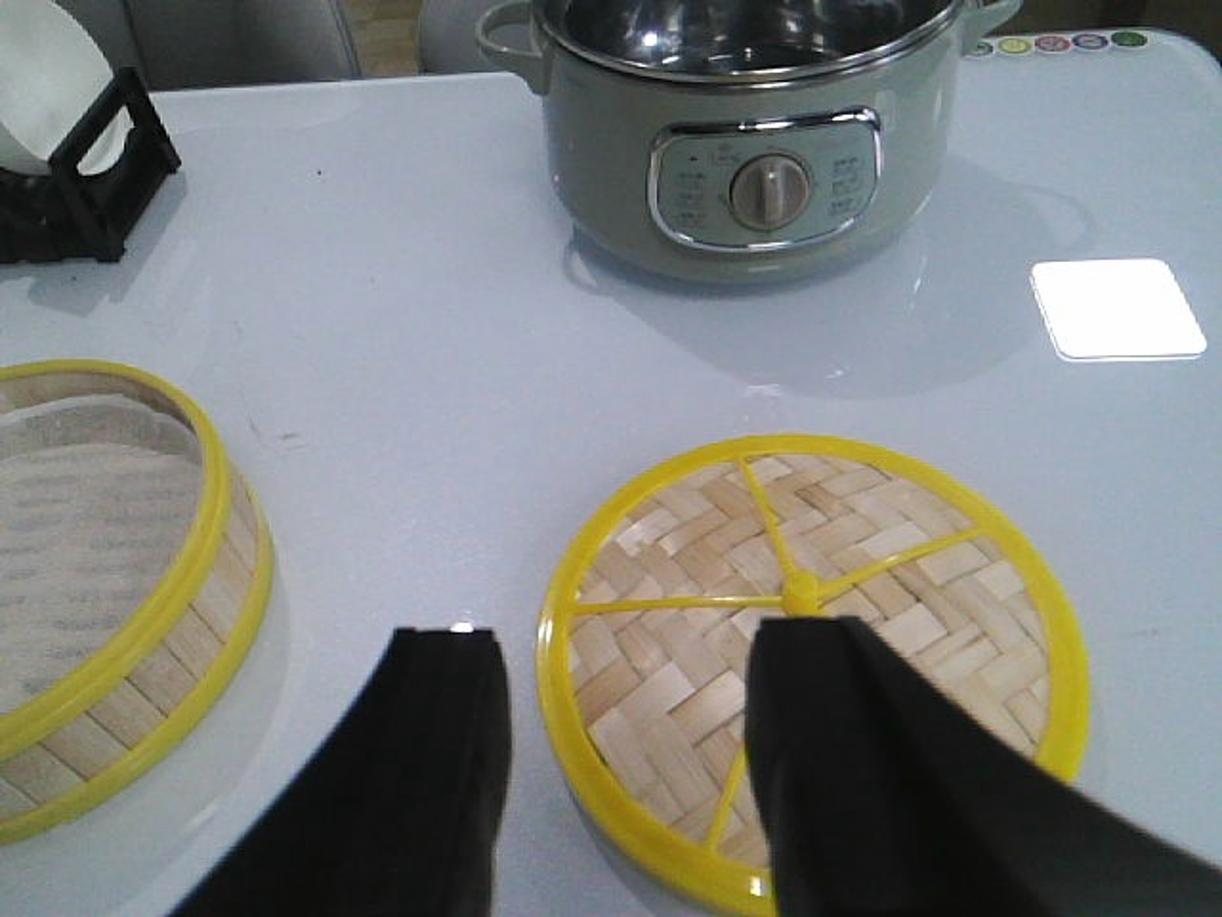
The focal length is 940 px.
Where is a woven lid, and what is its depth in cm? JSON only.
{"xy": [739, 533], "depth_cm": 40.8}
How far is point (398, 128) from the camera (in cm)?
71.6
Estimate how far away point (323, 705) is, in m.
0.41
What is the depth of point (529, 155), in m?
0.68
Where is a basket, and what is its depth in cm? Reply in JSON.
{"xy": [134, 530], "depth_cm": 43.7}
